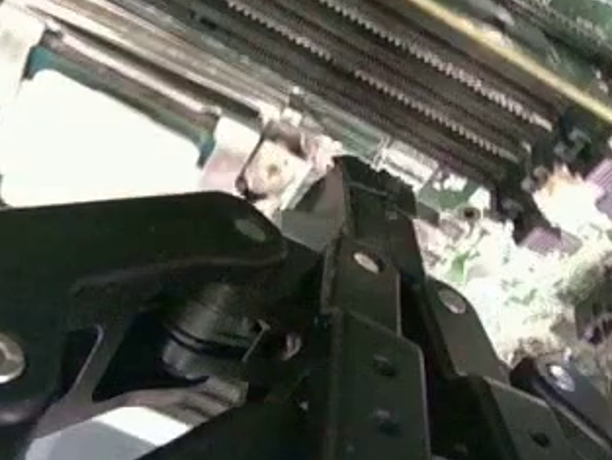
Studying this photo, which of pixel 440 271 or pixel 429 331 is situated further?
pixel 440 271

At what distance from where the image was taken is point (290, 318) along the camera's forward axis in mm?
110

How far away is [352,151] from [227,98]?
0.096ft

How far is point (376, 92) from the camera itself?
0.159 metres

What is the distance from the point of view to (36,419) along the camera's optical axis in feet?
0.225

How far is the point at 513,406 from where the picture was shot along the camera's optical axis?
9.4cm

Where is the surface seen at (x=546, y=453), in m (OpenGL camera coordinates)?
(0.028, -0.026, -0.088)

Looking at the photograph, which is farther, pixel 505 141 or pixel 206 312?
pixel 505 141

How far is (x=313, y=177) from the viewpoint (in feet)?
0.565

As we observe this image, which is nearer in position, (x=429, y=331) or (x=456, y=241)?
(x=429, y=331)

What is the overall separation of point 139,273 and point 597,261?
12.5 centimetres

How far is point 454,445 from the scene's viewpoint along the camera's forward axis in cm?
9.7

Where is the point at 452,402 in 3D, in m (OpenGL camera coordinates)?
(0.019, -0.023, -0.101)

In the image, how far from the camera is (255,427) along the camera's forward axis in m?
0.081

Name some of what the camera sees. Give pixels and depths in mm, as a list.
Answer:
- cpu (87,143): 172 mm

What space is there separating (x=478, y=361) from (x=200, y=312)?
1.56 inches

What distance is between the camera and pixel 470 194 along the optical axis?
0.174m
